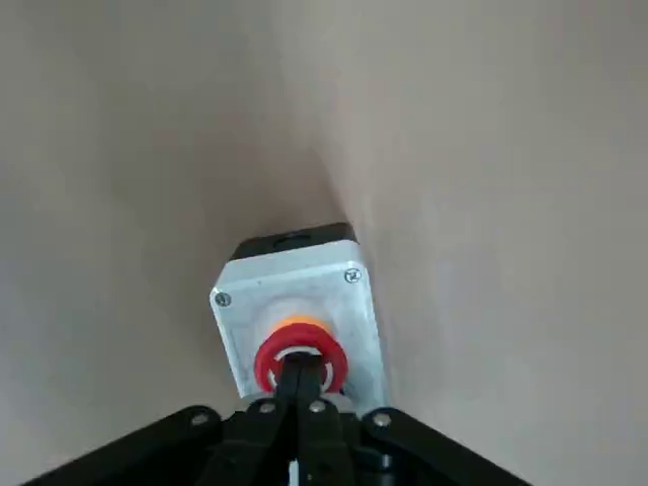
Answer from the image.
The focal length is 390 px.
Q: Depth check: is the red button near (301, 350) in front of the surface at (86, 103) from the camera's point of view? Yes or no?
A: Yes.
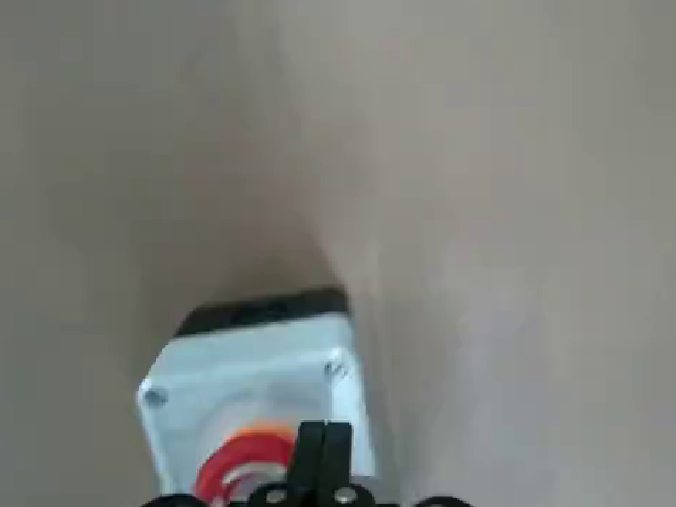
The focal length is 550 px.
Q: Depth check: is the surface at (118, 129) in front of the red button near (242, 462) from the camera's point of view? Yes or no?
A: No.
